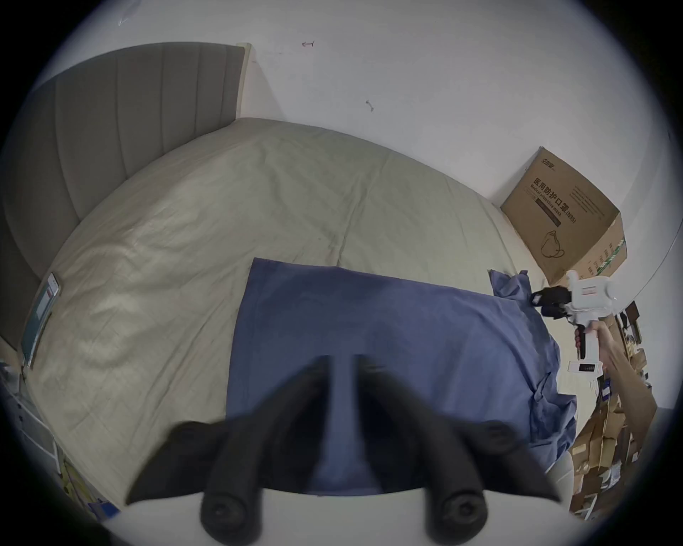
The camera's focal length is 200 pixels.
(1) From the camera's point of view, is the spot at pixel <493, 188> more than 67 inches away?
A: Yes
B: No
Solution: B
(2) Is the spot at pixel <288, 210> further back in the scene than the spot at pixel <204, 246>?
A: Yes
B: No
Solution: A
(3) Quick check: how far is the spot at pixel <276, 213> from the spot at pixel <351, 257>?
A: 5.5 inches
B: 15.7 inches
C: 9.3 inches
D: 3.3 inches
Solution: A
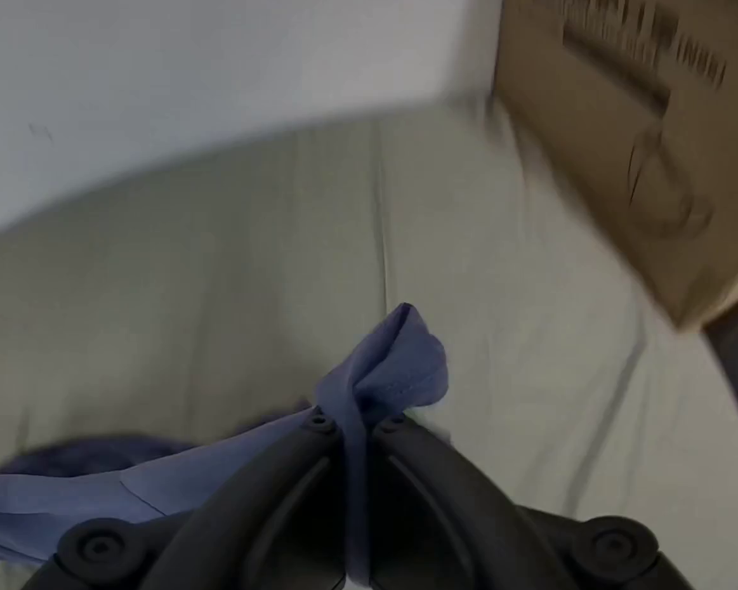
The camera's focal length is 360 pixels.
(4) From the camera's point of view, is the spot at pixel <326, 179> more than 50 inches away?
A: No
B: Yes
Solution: A
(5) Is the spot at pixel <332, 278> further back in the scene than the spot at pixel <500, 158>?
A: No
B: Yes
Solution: A
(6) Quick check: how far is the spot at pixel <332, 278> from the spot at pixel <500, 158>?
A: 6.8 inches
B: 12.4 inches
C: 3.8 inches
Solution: B
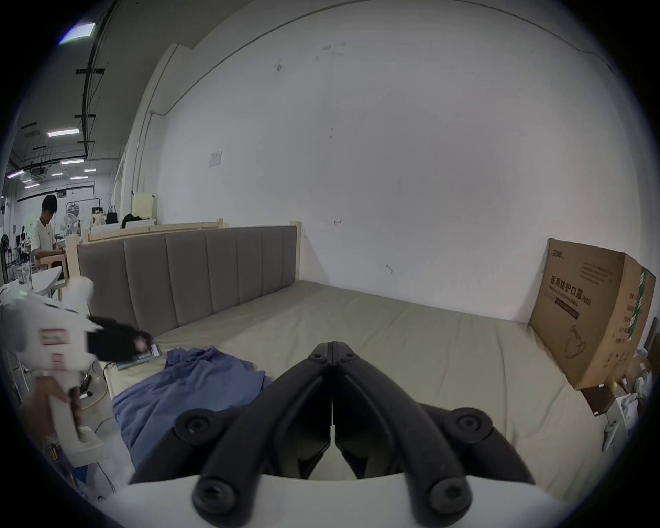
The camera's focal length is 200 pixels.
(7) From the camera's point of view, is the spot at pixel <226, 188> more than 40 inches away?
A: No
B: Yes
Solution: B
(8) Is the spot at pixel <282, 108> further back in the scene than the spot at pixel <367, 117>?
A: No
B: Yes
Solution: B
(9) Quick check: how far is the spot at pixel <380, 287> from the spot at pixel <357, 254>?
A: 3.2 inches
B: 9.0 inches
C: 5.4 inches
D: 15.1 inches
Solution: B
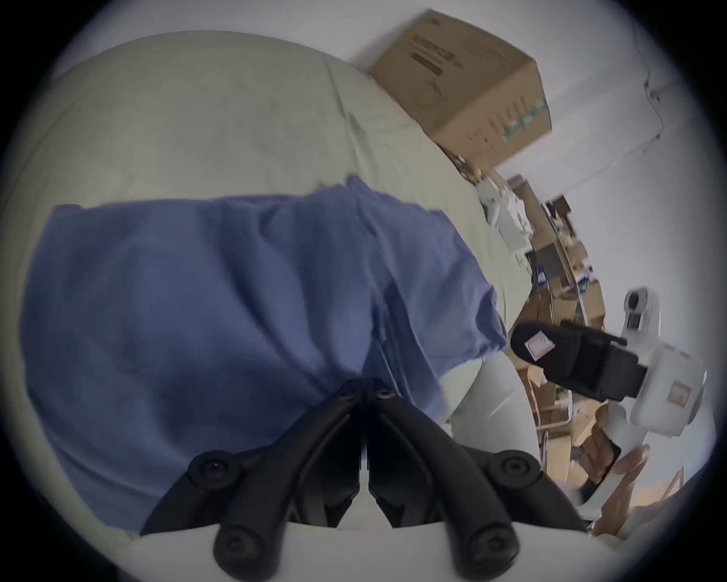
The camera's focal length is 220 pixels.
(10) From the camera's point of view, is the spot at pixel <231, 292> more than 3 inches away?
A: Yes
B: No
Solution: A
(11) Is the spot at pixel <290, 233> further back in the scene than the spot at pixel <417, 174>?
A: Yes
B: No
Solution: B
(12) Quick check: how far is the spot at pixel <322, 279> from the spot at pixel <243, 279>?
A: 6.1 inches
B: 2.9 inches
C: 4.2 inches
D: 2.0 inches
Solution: D
